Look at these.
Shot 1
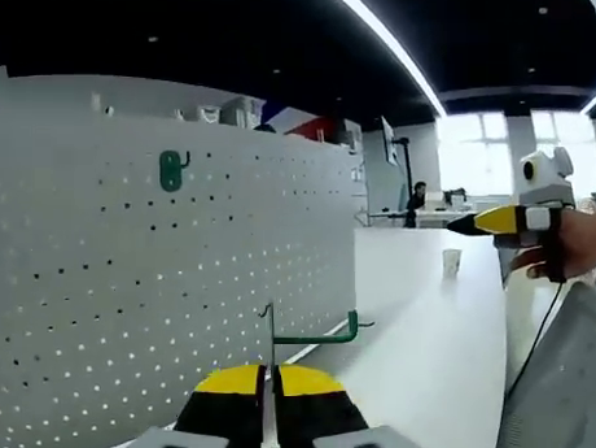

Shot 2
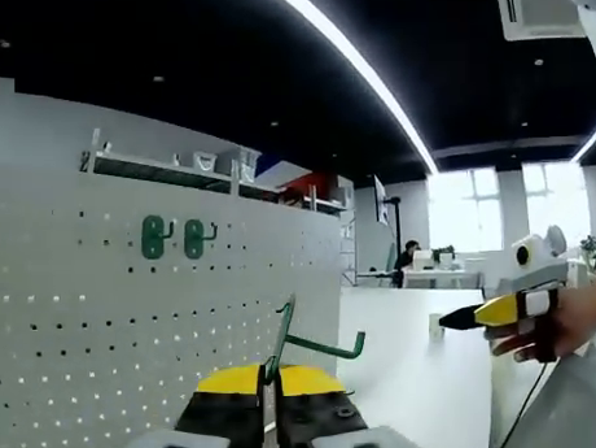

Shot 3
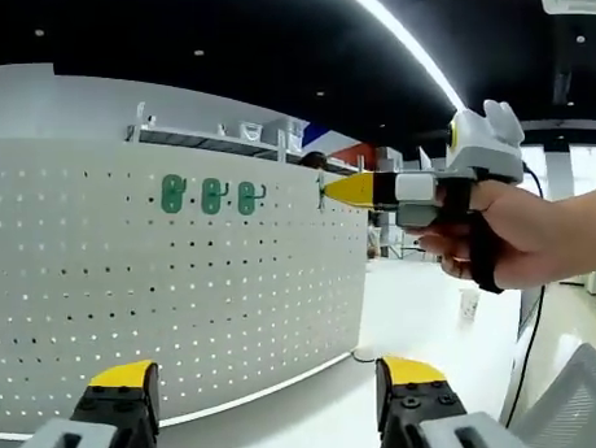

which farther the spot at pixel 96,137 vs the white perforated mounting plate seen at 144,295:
spot at pixel 96,137
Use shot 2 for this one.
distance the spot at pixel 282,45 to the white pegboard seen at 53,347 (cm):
261.8
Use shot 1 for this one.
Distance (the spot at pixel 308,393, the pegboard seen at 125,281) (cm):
23.0
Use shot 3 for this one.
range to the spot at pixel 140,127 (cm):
182.5
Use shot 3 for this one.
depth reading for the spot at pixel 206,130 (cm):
289.5
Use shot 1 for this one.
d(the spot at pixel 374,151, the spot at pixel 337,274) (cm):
546.9
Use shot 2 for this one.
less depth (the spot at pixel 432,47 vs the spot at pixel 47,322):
spot at pixel 47,322
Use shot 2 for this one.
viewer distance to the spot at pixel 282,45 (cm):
211.7
